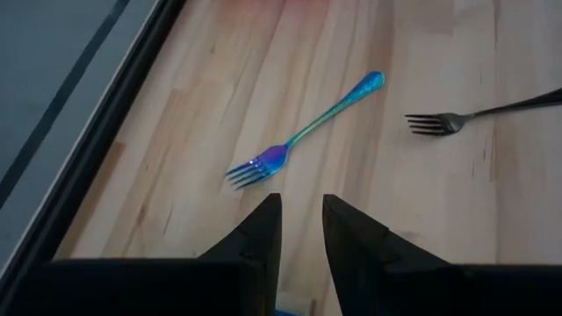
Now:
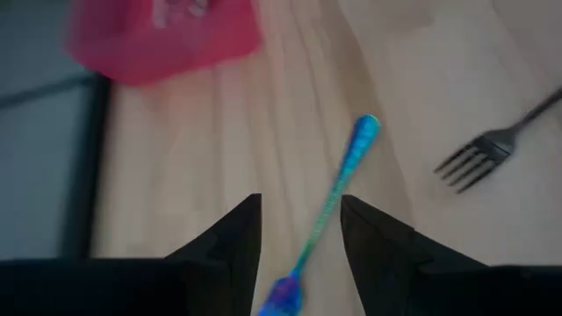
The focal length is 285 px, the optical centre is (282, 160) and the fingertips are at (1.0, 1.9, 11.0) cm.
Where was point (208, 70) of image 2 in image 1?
[277, 6]
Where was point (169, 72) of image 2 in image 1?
out of view
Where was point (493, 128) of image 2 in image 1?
[453, 112]
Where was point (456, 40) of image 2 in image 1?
[460, 50]
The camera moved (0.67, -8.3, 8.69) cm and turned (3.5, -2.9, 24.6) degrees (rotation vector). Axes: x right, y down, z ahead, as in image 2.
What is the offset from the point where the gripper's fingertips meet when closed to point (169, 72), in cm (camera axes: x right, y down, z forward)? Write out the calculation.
Match in image 1: out of view, so can't triangulate
Depth ≈ 29.9 cm
Right of the camera ≈ -12.0 cm
Down from the camera ≈ -9.3 cm
From the fingertips = (right, down, depth) − fingertips = (-12.0, -9.3, 29.9) − (1.0, 1.9, 11.0) = (-13.0, -11.2, 18.9) cm
If I closed now, would that point be between the fingertips? no
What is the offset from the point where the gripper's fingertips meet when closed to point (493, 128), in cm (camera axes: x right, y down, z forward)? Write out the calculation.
Match in image 1: (453, 112)
Lens distortion: small
Corrected for the turn = (453, 112) rotated by (-3.5, 2.9, -24.6) degrees = (437, 58)
Disparity in y = 58 − 128 = -70 px
Pixels from centre = 58 − 160 = -102 px
Depth = (focal length × move down − pixels from centre × move ahead) / disparity = (285 × (-8.3) − (-102) × 8.69) / (-70) = (-2365.5 − (-886.38)) / (-70) = -1479.12 / (-70) = 21.1 cm
Right of the camera ≈ 15.8 cm
Down from the camera ≈ -2.4 cm
From the fingertips = (right, down, depth) − fingertips = (15.8, -2.4, 21.1) − (1.0, 1.9, 11.0) = (14.8, -4.3, 10.1) cm
If I closed now, would that point be between the fingertips? no
